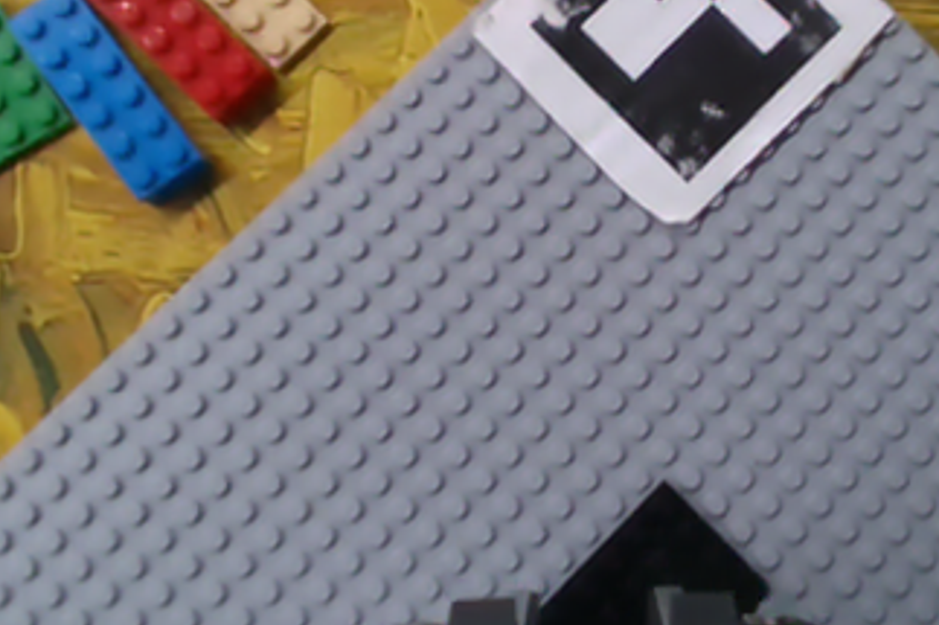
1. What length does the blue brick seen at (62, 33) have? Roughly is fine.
around 0.05m
